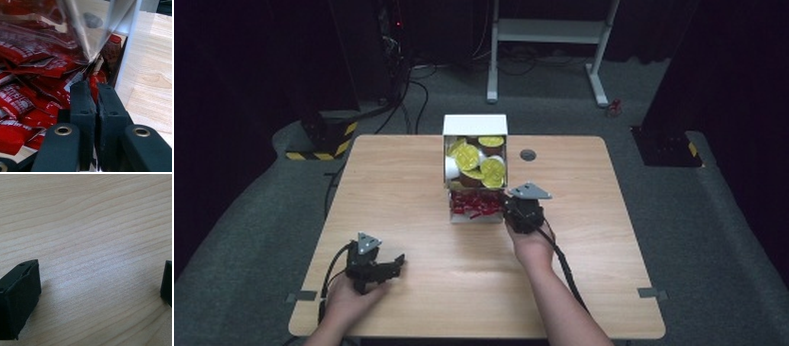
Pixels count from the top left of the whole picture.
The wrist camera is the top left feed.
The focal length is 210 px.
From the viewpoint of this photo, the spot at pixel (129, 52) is 11.0 cm away.
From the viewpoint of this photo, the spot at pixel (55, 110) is 10.5 cm away.
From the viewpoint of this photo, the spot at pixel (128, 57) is 11.3 cm away.
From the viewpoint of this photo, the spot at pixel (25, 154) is 19.1 cm away.
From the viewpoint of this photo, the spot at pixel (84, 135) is 7.9 cm away.
